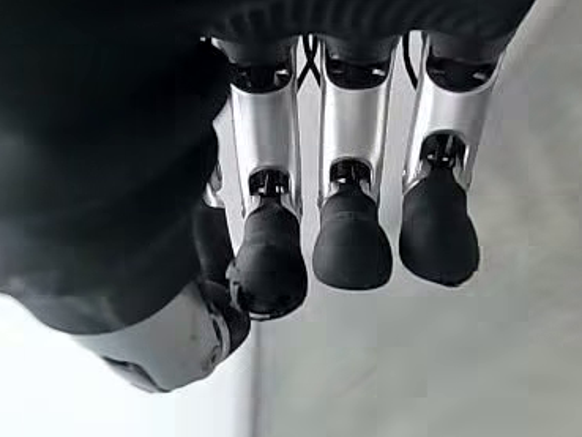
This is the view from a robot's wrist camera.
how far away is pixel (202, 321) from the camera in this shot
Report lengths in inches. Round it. That's 3 inches.
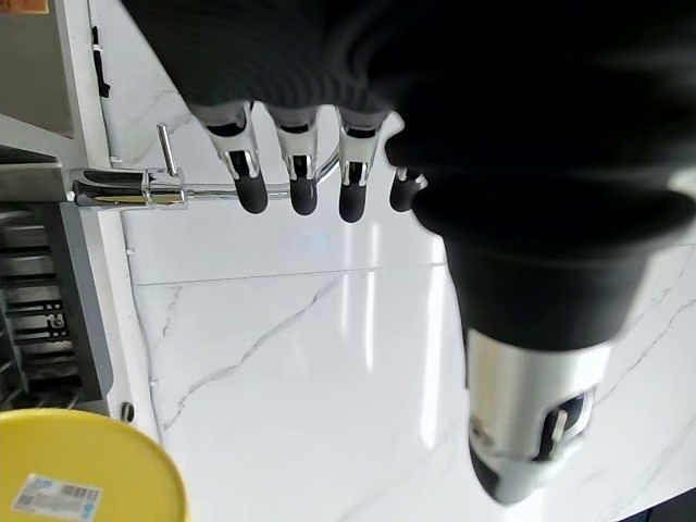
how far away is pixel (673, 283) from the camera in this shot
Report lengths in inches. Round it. That's 31 inches.
